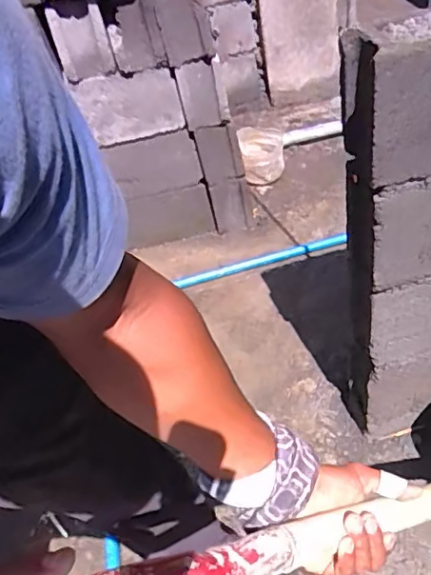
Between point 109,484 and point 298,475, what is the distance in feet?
0.871

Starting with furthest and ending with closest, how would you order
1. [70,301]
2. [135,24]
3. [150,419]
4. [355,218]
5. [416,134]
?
[135,24]
[355,218]
[416,134]
[150,419]
[70,301]

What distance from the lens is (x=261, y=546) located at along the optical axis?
1.403 ft

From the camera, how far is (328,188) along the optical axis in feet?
6.257

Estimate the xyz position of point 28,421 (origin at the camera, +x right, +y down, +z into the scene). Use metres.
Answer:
(-0.179, 0.131, 0.568)

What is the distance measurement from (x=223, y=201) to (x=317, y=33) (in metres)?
0.918

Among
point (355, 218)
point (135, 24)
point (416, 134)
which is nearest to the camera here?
point (416, 134)

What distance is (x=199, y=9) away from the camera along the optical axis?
1.405 meters

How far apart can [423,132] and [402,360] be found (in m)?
0.482

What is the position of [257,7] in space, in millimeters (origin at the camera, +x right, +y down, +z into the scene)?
(176, -1091, 2179)

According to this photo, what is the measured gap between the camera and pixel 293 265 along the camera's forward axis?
66.36 inches

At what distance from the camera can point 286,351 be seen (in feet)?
4.780

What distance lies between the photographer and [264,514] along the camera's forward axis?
47.0 cm

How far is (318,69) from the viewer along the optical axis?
88.86 inches

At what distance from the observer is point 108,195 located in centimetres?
32.4

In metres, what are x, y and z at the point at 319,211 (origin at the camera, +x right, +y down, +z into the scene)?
(0.365, -0.261, 1.877)

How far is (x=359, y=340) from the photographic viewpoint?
1.104 metres

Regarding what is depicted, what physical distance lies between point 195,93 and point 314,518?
1315 mm

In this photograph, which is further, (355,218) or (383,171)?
(355,218)

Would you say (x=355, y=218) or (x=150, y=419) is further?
(x=355, y=218)

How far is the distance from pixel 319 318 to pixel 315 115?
1.269m

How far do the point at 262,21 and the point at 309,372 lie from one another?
149.1 cm

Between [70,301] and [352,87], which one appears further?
[352,87]
